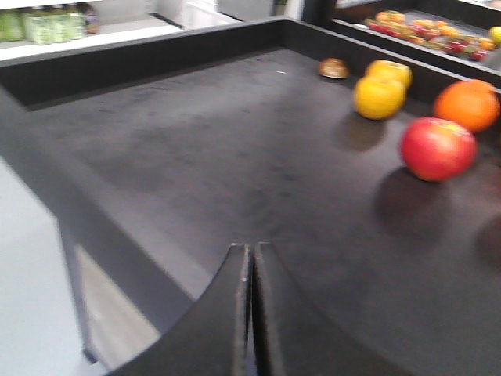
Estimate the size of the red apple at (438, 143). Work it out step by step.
True size: about 9.2 cm
Edges: (438, 118), (438, 180)
Size in the image = 180 - 118 = 62 px
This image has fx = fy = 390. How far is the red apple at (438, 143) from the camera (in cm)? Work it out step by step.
Depth = focal length * true size / size in the image = 390 * 9.2 / 62 = 57.9 cm
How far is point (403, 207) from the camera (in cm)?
53.8
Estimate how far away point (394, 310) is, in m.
0.399
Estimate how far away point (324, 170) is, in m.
0.591
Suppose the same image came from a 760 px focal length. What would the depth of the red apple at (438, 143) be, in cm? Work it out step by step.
Depth = focal length * true size / size in the image = 760 * 9.2 / 62 = 112.8 cm
